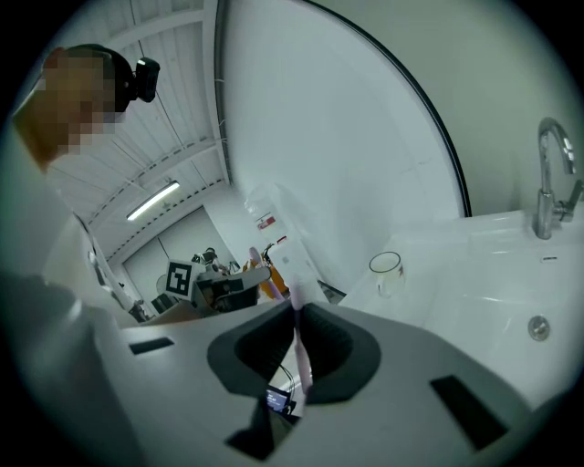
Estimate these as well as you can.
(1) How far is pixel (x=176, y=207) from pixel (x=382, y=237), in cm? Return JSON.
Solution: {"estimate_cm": 475}
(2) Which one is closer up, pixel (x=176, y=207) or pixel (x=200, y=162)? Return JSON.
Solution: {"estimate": "pixel (x=200, y=162)"}
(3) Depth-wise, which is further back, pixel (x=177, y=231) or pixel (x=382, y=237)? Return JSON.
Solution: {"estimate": "pixel (x=177, y=231)"}
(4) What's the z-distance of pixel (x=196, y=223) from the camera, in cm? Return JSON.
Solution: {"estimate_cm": 350}
